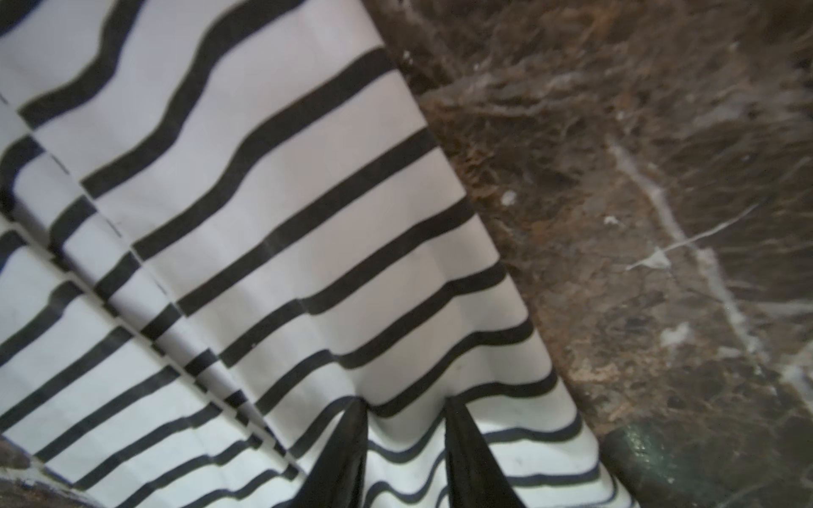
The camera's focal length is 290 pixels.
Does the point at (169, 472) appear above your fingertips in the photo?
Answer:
no
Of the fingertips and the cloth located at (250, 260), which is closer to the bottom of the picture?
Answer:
the fingertips
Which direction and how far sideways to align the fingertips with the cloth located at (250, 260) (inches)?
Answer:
1.8 in left
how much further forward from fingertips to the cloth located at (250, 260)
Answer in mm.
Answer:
approx. 10 mm
